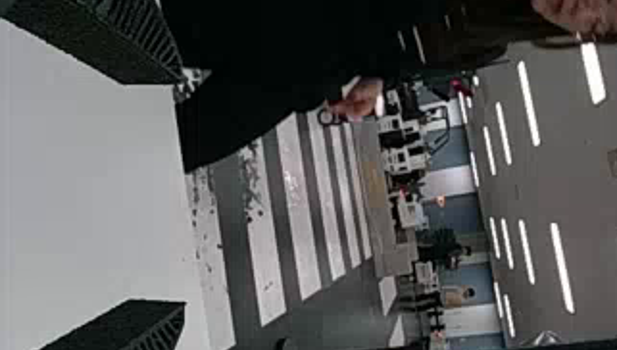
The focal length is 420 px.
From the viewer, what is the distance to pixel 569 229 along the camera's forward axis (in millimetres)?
5047

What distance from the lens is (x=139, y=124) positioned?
58.6 cm

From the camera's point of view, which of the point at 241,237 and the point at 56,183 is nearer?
the point at 56,183

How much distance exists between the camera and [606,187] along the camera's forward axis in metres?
3.764

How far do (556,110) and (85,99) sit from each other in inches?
215.25

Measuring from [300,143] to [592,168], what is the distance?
2.948 meters

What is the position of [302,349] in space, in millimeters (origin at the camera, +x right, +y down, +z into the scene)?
(-39, 1263, 2986)

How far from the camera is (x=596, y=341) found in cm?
129.1

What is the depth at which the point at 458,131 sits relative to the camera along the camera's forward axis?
13.514 meters

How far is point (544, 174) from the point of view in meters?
5.774

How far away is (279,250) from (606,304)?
12.239 feet

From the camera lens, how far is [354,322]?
4.571 metres

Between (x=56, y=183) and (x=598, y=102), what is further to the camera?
(x=598, y=102)

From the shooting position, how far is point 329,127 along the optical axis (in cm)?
510.1

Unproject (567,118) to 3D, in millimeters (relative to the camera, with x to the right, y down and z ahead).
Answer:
(2915, -641, 4501)

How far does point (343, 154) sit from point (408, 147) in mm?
4423

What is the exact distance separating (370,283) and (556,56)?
371.1 centimetres

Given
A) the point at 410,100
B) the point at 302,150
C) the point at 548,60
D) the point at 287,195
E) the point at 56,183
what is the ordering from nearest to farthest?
the point at 56,183
the point at 287,195
the point at 302,150
the point at 548,60
the point at 410,100

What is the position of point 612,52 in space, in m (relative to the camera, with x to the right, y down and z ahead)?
(2.492, -1.006, 3.273)

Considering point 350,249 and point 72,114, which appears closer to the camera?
point 72,114

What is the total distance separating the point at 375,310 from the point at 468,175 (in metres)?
8.982

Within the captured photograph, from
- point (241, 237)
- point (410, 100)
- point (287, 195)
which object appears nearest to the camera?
point (241, 237)

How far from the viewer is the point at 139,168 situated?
0.564 m
